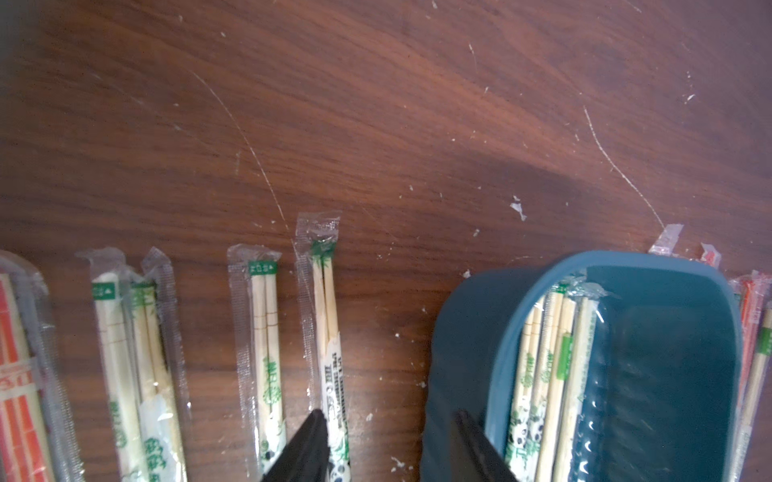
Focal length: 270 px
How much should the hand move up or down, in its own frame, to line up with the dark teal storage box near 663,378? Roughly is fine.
5cm down
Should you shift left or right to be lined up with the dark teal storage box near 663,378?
right
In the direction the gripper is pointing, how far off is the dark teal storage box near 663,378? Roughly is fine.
5cm
